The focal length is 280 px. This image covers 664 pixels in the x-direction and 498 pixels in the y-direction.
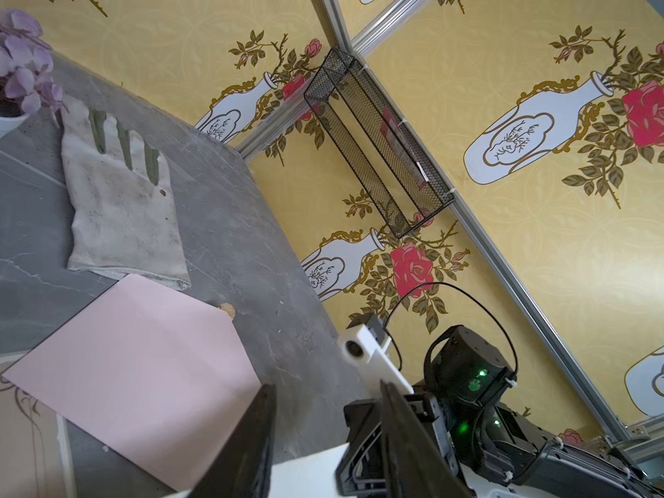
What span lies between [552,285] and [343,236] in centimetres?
49.3

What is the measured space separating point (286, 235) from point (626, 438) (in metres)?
0.849

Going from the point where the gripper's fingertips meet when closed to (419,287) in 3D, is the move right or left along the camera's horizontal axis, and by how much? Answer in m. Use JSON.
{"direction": "right", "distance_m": 0.224}

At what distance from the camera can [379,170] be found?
742 millimetres

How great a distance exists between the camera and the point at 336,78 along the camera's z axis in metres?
0.698

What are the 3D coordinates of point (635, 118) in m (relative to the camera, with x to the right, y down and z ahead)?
(0.649, -0.262, 0.605)

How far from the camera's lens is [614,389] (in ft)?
1.990

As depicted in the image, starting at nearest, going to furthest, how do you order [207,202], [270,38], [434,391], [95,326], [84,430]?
[84,430]
[95,326]
[434,391]
[207,202]
[270,38]

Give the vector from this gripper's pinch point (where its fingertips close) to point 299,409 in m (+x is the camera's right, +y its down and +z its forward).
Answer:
(-0.046, 0.176, 0.322)

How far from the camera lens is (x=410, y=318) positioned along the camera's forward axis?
0.720 metres

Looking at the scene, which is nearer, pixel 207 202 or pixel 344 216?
pixel 207 202

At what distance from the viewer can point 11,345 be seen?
0.191m

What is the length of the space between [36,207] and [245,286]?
0.269 metres

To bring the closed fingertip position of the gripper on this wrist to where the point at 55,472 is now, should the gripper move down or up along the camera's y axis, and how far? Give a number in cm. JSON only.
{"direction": "down", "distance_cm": 8.8}

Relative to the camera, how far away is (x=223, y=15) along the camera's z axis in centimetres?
49.8

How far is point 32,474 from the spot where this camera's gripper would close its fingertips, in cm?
21.5

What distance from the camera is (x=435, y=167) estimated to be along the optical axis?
25.90 inches

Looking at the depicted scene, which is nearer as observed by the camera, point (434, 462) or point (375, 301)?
point (434, 462)

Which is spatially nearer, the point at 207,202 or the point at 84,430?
the point at 84,430

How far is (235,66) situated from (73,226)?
0.488 meters

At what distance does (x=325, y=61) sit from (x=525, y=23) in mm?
483

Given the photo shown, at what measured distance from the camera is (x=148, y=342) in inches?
10.86

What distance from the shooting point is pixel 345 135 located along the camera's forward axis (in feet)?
2.453

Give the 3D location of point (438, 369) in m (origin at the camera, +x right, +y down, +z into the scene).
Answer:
(0.117, 0.124, 0.313)

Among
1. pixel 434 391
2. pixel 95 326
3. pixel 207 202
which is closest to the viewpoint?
pixel 95 326

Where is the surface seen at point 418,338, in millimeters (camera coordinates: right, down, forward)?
(216, 209, 713)

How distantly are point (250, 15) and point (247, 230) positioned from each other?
0.394m
